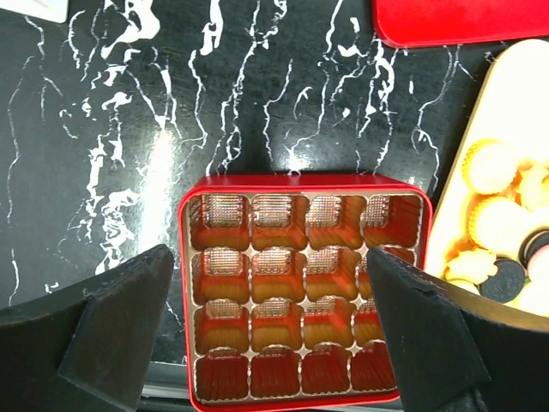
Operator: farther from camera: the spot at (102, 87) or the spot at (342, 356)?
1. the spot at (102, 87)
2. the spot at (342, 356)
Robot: 2. the spot at (342, 356)
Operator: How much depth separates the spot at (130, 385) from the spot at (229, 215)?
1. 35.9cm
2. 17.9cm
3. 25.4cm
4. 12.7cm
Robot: 2. 17.9cm
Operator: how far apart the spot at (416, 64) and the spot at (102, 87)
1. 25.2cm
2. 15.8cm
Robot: 1. 25.2cm
